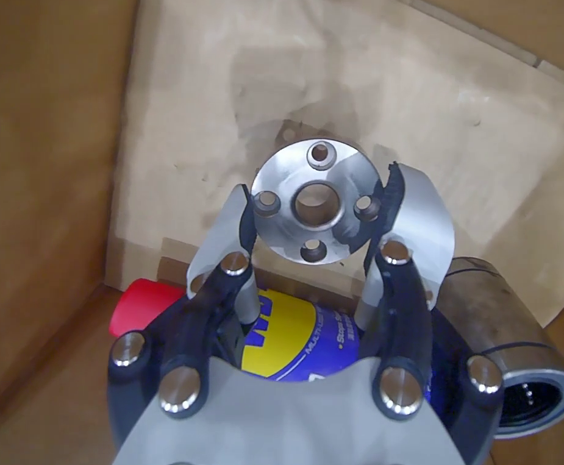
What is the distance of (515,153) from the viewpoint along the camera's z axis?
0.128 metres

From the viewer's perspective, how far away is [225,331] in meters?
0.086

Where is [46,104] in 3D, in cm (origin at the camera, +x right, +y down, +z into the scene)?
(-8.5, -4.5, 9.9)

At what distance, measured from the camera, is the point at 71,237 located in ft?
0.495

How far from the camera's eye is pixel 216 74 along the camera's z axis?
127 millimetres

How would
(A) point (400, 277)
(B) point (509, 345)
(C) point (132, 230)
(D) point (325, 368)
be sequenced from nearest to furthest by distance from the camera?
(A) point (400, 277) → (B) point (509, 345) → (D) point (325, 368) → (C) point (132, 230)

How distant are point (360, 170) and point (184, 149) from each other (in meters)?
0.093

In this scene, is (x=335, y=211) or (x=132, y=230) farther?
(x=132, y=230)

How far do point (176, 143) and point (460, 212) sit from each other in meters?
0.155

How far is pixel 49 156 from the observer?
11.3 centimetres

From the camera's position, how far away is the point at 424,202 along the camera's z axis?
94 mm

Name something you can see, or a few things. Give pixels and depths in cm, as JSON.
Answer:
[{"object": "round metal flange", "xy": [288, 176], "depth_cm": 11.2}, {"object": "red cap", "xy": [143, 301], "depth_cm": 15.6}, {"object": "steel cylinder", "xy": [508, 343], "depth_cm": 11.6}]

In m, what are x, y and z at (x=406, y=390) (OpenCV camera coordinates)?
(0.023, 0.030, 0.058)

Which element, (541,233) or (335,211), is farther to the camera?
(541,233)

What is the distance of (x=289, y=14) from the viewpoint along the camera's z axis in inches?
4.32

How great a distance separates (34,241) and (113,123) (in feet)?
0.207

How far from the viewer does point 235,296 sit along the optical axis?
0.292 feet

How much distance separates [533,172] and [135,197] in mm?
215
